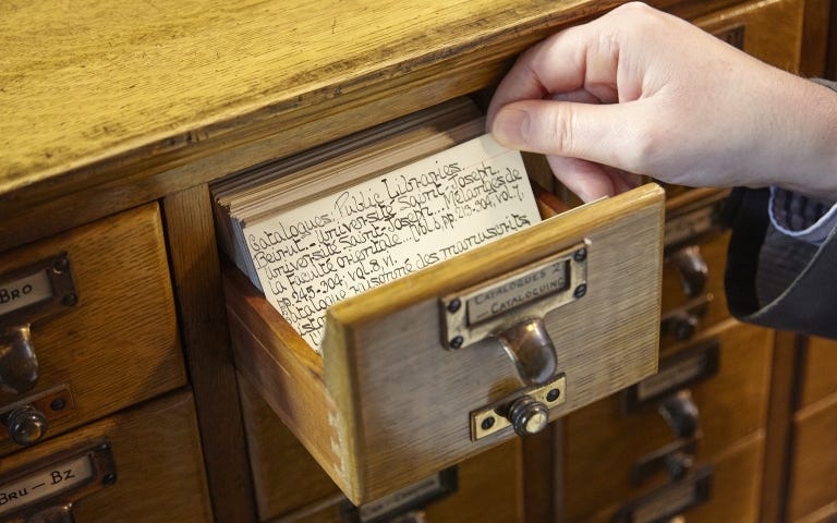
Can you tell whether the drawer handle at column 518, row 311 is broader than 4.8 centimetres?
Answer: yes
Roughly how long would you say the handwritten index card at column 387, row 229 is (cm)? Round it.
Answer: 12
